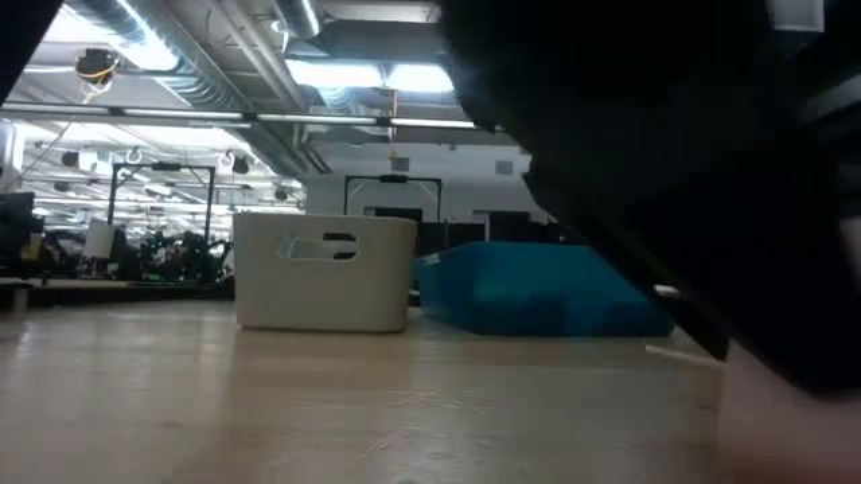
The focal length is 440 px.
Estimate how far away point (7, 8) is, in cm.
30.7
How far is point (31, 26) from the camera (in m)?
0.32
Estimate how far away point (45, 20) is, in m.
0.32
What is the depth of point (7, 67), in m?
0.33
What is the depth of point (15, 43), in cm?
32.5
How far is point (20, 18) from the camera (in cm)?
31.5
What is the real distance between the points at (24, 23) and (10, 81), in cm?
5.3
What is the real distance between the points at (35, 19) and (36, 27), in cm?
0.6
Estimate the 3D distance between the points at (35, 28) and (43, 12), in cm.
1.5
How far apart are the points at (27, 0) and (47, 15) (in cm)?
1.4
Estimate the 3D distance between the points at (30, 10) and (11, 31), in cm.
2.2
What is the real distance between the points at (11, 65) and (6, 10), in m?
0.04
